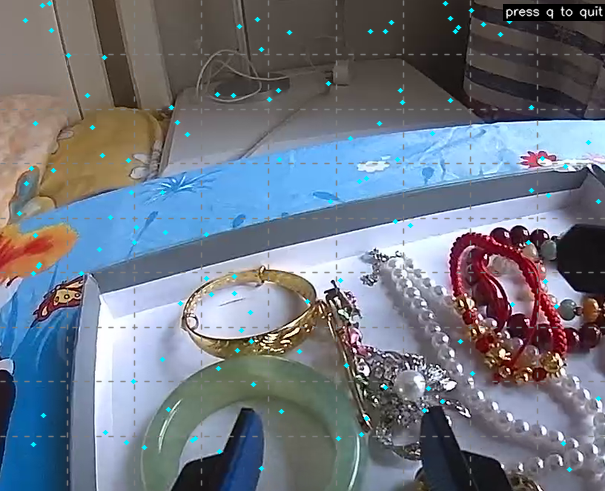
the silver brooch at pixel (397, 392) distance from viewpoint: 15.8 cm
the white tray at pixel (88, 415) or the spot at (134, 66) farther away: the spot at (134, 66)
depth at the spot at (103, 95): 89.9 cm
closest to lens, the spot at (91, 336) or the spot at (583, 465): the spot at (583, 465)
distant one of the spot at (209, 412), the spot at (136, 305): the spot at (136, 305)
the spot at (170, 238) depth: 26.7 cm
